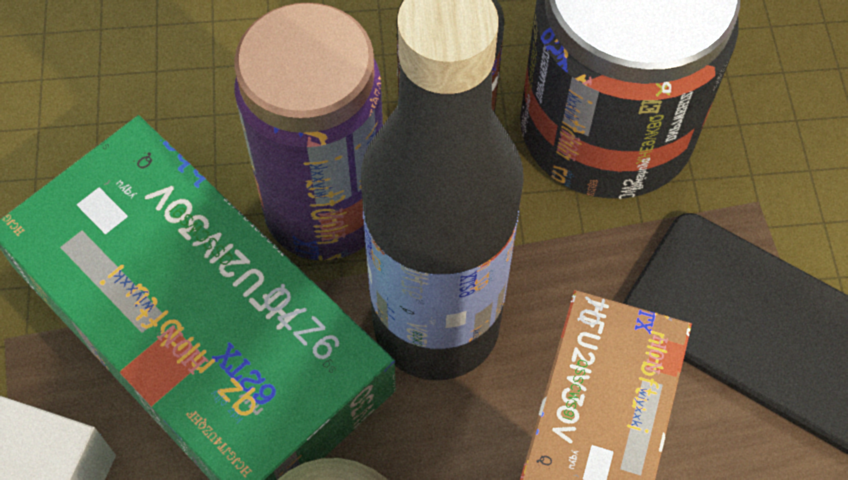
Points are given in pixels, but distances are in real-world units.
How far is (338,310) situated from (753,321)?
193mm

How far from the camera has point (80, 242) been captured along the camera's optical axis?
1.766ft

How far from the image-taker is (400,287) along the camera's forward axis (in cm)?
47.1

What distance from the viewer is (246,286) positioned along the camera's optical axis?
1.736ft

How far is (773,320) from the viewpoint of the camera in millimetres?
559

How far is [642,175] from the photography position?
57.2cm

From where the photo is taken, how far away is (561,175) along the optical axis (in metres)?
0.59

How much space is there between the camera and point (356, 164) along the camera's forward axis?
1.665 feet

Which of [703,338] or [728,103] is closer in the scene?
[703,338]

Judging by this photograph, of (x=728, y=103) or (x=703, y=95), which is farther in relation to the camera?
(x=728, y=103)

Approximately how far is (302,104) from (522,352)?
168 mm

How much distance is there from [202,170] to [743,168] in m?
0.27

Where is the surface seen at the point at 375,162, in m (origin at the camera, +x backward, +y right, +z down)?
(-0.427, -0.017, -0.028)

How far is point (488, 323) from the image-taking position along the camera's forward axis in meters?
0.52

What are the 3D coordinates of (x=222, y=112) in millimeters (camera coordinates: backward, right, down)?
(-618, -103, -65)

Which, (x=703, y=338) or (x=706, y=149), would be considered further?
(x=706, y=149)

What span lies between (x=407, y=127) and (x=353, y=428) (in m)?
0.19
